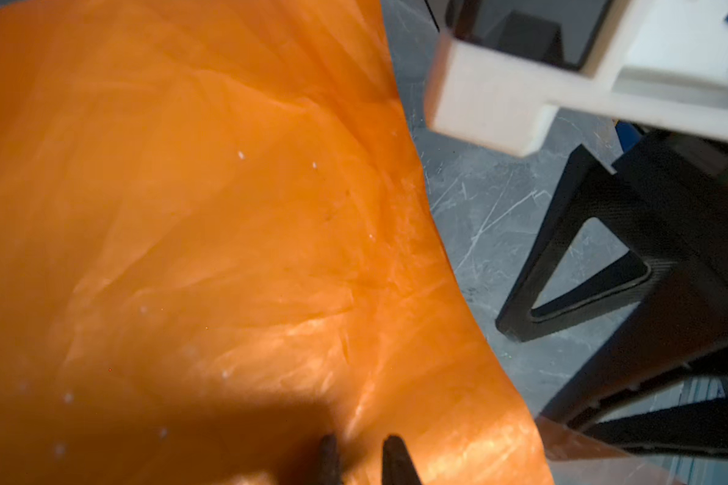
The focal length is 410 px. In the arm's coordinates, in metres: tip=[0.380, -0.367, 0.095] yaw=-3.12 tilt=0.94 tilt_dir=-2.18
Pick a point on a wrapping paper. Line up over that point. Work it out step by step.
Wrapping paper: at (122, 277)
Where the gripper would land: (363, 458)
Offset right in the image ~ -0.054 m
Offset up in the image ~ 0.035 m
Image right, in the arm's axes = (cos(yaw), sin(yaw)) = (cos(-3.12), sin(-3.12)) = (-1.000, -0.022)
Image up, in the arm's axes = (-sin(yaw), cos(yaw)) = (0.022, -1.000)
Move = offset right * image right + offset up * image up = -0.054 * (-1.000, -0.022) + 0.035 * (0.022, -1.000) = (0.055, -0.034) m
Target = tip + move = (0.380, -0.367) + (0.055, -0.034) = (0.435, -0.401) m
Length of the move = sqrt(0.055**2 + (-0.034)**2) = 0.065 m
Already lined up (within 0.02 m)? 0.065 >= 0.02, so no
